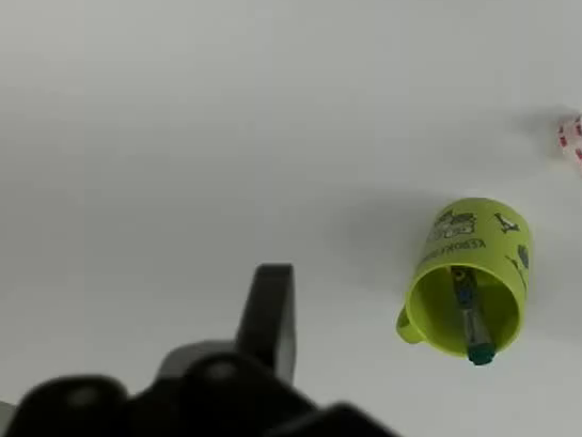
Is the spot at pixel (469, 26) nearer the camera than the spot at pixel (167, 207), or is it the reverse?
(A) the spot at pixel (469, 26)
(B) the spot at pixel (167, 207)
A
Tell me if the spot at pixel (68, 99) is beyond 100 cm from the camera.
(A) Yes
(B) No
B
Compare the depth of the spot at pixel (301, 36) and the spot at pixel (46, 401). Which is farther?
(A) the spot at pixel (301, 36)
(B) the spot at pixel (46, 401)
A
